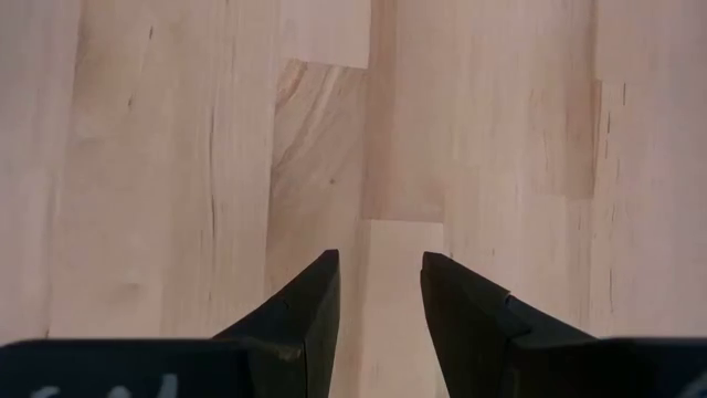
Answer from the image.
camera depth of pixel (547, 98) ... 20 centimetres
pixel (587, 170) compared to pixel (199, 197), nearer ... Pixel (199, 197)
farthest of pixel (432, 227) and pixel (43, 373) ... Pixel (432, 227)
